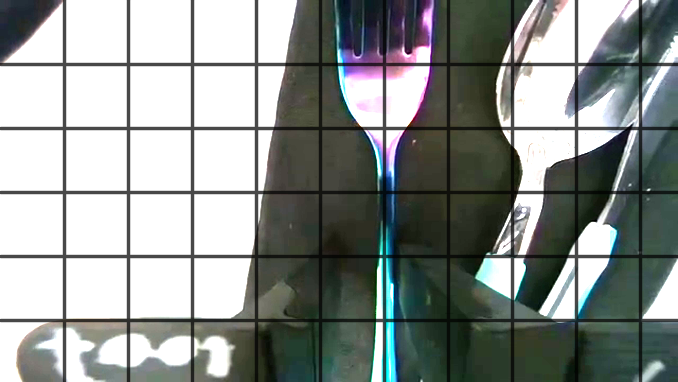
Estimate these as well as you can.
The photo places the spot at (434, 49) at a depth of 94 mm.
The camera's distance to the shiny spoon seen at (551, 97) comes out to 88 mm.
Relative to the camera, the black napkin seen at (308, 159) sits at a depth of 104 mm.
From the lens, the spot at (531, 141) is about 91 mm away.
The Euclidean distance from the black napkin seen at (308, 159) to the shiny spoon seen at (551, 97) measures 68 mm.
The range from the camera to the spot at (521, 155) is 94 mm.
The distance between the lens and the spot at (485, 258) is 103 mm.
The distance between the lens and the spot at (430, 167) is 102 mm.
